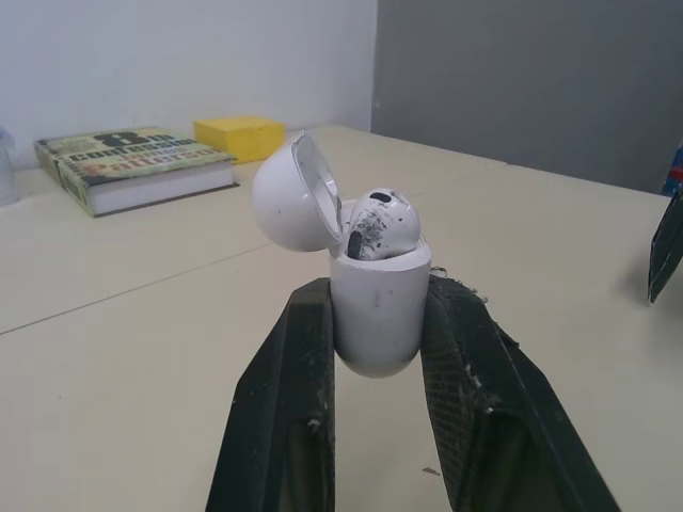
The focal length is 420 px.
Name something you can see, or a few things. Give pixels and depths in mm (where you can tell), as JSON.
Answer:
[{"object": "earbud case", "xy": [372, 309], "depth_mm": 76}, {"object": "counter", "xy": [129, 352]}]

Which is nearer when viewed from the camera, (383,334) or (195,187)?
(383,334)

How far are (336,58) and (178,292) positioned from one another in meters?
0.675

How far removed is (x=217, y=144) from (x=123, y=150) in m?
0.122

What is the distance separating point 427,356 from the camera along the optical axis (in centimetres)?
8.3

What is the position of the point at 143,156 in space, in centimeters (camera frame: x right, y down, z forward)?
(-22.3, -11.5, 46.3)

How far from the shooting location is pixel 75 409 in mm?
194

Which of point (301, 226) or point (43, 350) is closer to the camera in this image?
point (301, 226)

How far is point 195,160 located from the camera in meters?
0.458

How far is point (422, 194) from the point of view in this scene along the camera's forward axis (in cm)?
48.4

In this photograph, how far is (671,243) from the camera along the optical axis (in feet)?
0.840

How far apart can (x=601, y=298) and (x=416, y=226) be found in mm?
277

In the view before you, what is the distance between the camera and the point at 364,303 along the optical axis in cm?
7.6

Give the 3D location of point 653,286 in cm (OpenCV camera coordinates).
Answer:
(20.4, 1.8, 26.9)

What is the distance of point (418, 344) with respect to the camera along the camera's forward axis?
85 mm

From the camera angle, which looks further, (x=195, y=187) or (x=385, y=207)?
(x=195, y=187)

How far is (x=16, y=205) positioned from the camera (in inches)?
16.29

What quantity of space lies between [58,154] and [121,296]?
11.60 inches
